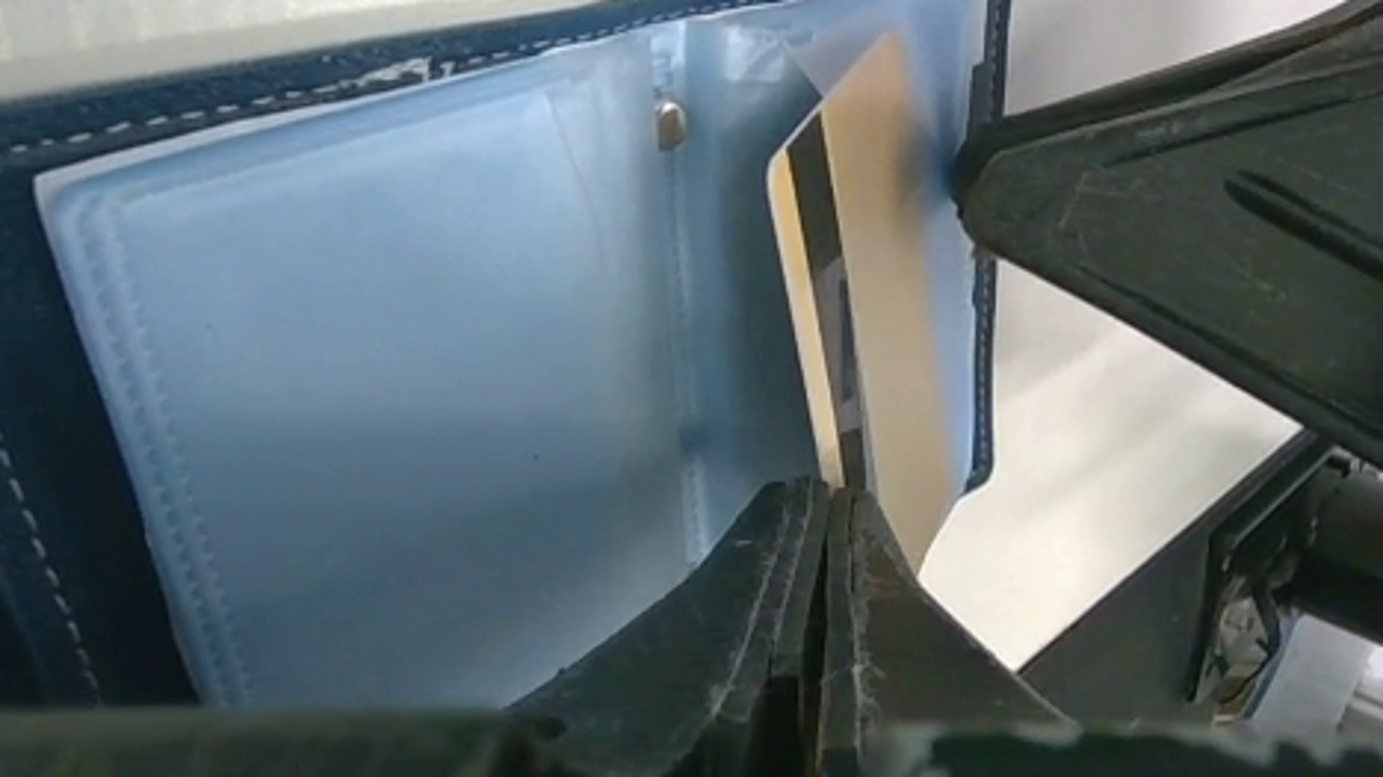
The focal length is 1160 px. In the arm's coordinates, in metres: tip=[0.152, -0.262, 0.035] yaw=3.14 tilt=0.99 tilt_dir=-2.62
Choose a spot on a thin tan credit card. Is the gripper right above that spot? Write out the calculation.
Thin tan credit card: at (849, 178)
Going straight down, the gripper lands at: (712, 448)
Gap right in the image ≈ 0.022 m
Gap up in the image ≈ 0.035 m
Image right, in the arm's axes = (cos(yaw), sin(yaw)) = (cos(3.14), sin(3.14)) = (-1.000, 0.002)
Image up, in the arm's axes = (-sin(yaw), cos(yaw)) = (-0.002, -1.000)
Move = gap right × image right + gap up × image up = 0.022 × (-1.000, 0.002) + 0.035 × (-0.002, -1.000) = (-0.022, -0.035) m
Goal = tip + move = (0.152, -0.262) + (-0.022, -0.035) = (0.130, -0.297) m
Length of the move = √((-0.022)² + (-0.035)²) = 0.041 m
Lined up (within 0.02 m)? 0.041 ≥ 0.02, so no
